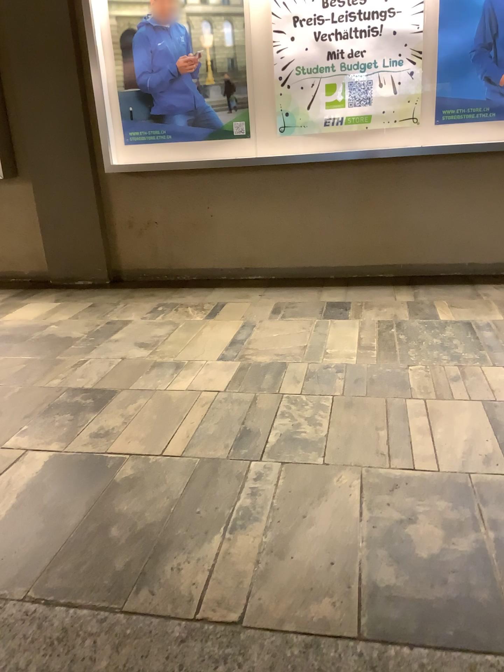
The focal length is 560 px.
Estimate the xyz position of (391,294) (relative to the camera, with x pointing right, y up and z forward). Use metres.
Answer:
(0.82, 0.20, 3.29)

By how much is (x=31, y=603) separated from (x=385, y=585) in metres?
0.73

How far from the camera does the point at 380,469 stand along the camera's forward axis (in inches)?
60.8

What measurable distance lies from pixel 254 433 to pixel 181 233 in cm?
231

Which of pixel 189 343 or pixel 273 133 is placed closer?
pixel 189 343

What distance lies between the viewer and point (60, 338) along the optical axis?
9.23 ft

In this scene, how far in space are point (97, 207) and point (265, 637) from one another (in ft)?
10.9

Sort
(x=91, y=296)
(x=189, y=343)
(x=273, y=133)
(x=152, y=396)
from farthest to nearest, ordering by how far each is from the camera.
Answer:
1. (x=91, y=296)
2. (x=273, y=133)
3. (x=189, y=343)
4. (x=152, y=396)

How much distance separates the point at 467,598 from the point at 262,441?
765 mm

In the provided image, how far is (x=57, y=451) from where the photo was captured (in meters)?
1.75

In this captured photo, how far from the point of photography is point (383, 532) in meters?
1.29

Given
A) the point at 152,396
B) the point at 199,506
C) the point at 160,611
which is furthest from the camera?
the point at 152,396

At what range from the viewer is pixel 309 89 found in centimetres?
331

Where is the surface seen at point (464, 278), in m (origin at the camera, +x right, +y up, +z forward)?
(1.33, 0.31, 3.48)

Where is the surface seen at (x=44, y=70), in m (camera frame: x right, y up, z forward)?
(-1.32, 1.65, 3.57)

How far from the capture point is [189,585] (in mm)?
1182

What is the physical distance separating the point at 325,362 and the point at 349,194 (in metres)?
1.58

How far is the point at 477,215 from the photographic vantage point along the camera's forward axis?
3395 millimetres

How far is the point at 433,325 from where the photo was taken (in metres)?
2.67

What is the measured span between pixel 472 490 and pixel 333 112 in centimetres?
255

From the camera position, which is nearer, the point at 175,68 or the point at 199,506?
the point at 199,506

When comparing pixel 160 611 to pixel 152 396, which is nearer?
pixel 160 611

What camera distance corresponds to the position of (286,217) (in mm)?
3645
